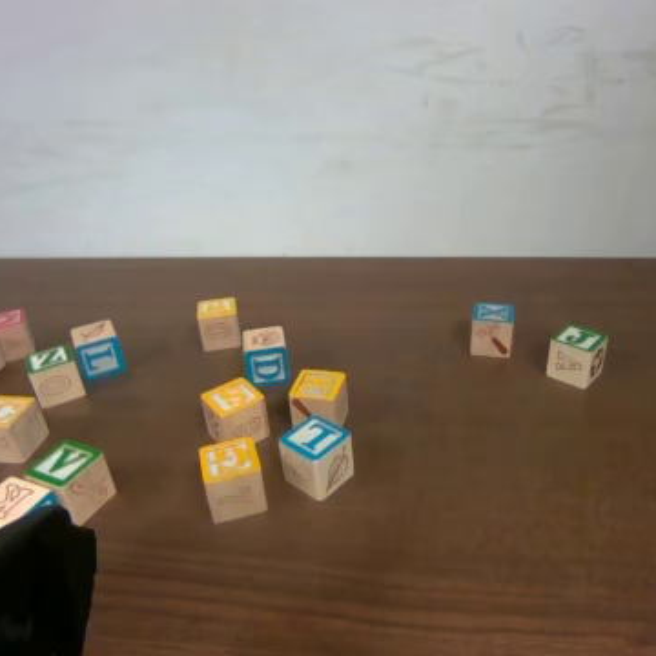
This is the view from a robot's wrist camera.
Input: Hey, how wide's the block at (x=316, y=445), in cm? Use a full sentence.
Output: The block at (x=316, y=445) measures 4.0 cm across.
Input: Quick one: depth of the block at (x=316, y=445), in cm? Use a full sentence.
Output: From the lens, the block at (x=316, y=445) is about 32.5 cm away.
